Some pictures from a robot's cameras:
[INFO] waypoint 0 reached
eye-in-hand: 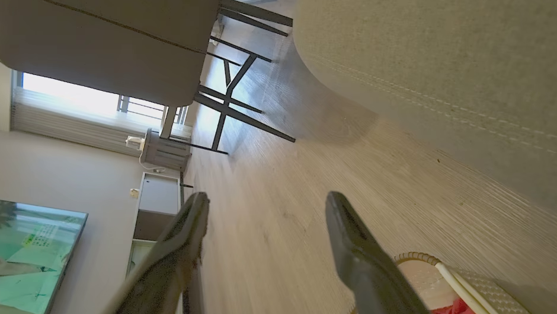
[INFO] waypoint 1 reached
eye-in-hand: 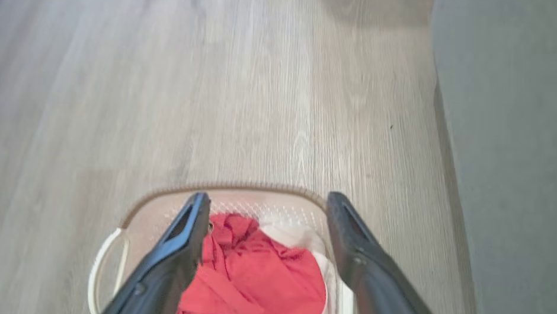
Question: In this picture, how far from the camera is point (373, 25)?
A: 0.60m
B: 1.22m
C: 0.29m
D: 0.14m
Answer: A

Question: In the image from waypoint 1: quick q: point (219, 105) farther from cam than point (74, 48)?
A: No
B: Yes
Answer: A

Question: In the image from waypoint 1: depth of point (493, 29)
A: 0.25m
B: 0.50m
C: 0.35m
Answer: A

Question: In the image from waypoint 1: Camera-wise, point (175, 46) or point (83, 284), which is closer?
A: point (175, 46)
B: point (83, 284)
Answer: B

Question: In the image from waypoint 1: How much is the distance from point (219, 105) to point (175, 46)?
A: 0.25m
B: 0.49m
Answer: A

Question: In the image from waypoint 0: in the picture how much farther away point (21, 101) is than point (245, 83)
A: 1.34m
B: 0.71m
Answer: A

